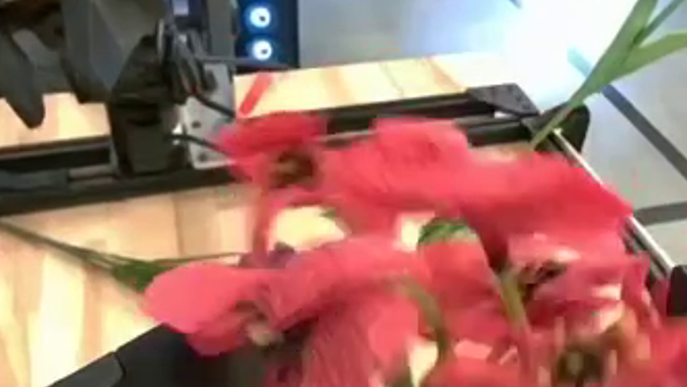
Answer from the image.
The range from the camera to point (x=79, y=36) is 23.8 cm.
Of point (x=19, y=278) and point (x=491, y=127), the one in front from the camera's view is point (x=19, y=278).
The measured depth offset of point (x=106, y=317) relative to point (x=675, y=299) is 40.7 cm.
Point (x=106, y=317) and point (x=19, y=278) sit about 8.2 cm from each other.
